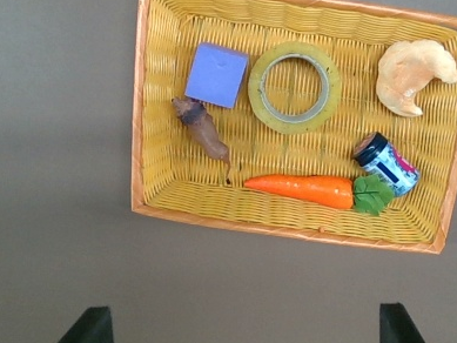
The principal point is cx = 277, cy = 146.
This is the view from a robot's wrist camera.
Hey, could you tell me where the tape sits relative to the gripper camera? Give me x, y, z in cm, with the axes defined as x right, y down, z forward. [5.3, -4.2, 56.5]
